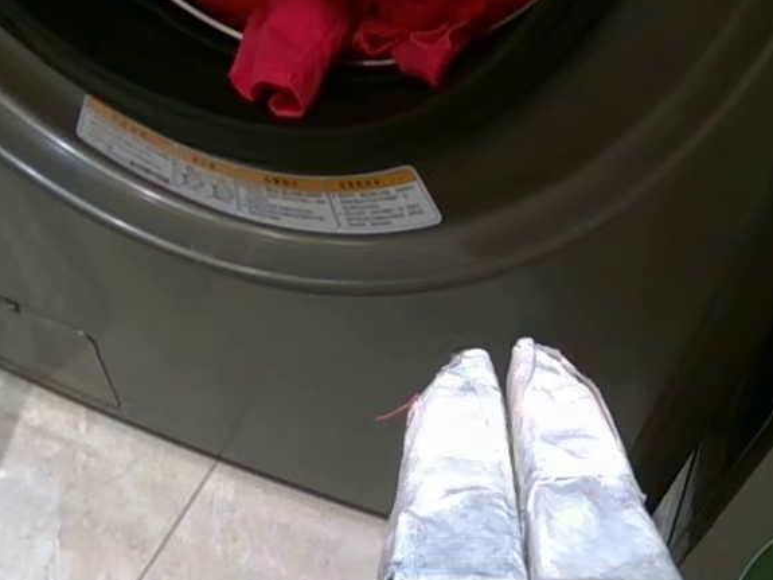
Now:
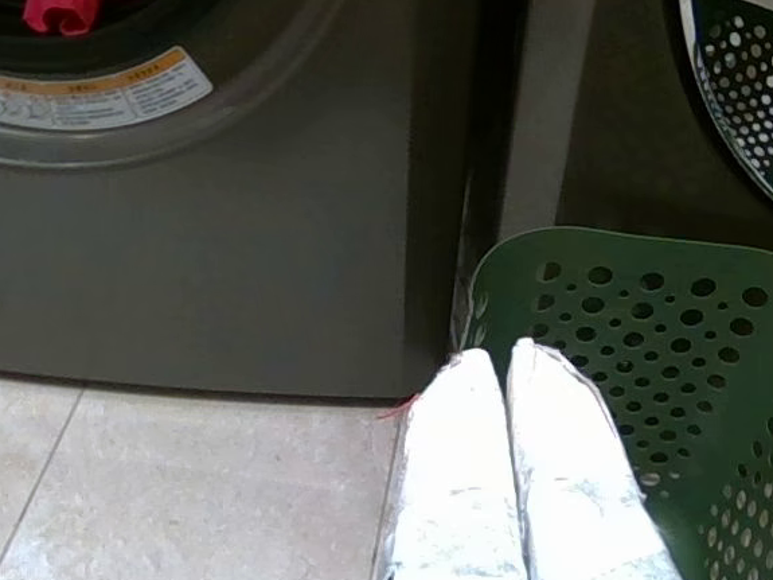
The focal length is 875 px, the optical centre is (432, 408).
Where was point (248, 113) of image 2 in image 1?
[483, 274]
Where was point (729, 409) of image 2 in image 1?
out of view
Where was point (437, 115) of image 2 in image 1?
[730, 325]
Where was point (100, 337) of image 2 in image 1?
[245, 426]
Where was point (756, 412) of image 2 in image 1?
out of view
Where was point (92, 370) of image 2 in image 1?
[229, 450]
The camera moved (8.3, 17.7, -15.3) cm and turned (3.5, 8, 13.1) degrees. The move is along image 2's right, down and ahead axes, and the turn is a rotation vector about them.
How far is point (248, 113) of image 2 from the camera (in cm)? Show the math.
Same point in image 1: (483, 274)
Lens distortion: small
Corrected for the turn = (483, 274) rotated by (-3.5, -8, -13.1) degrees = (336, 333)
Parallax in y = 333 - 113 = 220 px
Pixels from centre = 333 - 408 = -75 px
Depth = (focal length × move down - pixels from centre × move ahead) / parallax = (875 × 17.7 - (-75) × (-15.3)) / 220 = (15487.5 - 1147.5) / 220 = 14340 / 220 = 65.2 cm
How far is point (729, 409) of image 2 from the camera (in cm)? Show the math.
Same point in image 1: out of view, so can't triangulate
Depth by eye ≈ 74.3 cm
